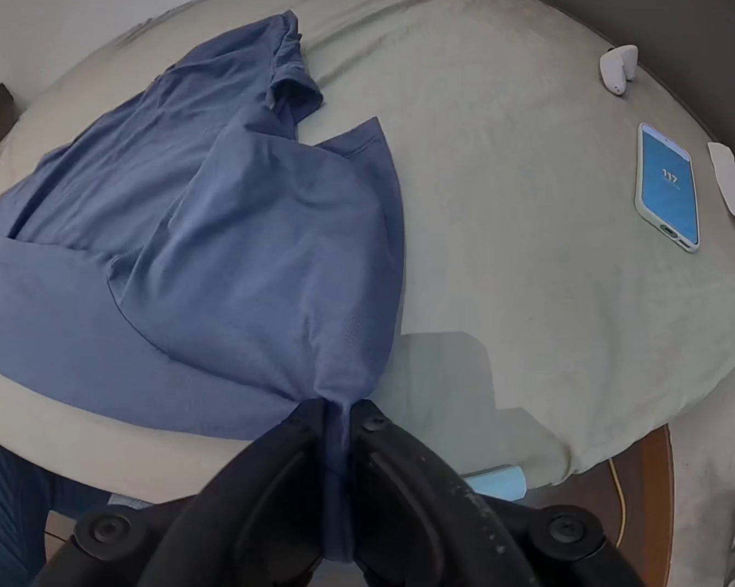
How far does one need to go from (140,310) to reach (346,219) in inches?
5.60

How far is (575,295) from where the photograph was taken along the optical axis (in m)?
0.157

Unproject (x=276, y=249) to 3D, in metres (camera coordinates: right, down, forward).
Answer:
(-0.051, -0.025, 0.168)

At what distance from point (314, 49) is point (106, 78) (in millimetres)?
616

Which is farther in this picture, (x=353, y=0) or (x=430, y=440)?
(x=353, y=0)

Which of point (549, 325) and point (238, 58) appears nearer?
point (549, 325)

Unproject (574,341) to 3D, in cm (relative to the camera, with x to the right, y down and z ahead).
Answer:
(11.4, 2.8, 14.7)

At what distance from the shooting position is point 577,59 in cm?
27.6

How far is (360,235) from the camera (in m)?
0.166

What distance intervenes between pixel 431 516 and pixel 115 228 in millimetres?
296

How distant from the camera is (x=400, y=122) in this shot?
225mm

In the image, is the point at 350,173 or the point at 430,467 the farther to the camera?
the point at 350,173

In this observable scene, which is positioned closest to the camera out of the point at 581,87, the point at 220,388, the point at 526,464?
the point at 526,464

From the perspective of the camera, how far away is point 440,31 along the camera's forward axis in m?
0.310

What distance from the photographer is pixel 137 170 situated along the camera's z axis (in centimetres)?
22.8

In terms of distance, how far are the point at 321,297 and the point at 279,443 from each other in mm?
84

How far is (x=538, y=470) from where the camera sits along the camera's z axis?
12.2 cm

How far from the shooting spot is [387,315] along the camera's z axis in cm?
15.3

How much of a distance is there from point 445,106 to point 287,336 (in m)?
0.229

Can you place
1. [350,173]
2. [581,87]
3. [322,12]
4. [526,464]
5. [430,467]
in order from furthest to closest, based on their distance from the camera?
[322,12], [581,87], [350,173], [526,464], [430,467]

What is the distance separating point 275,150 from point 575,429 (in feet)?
0.803

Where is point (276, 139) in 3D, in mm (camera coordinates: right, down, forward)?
(-62, -106, 190)

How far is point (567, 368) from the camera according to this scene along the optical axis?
142 mm
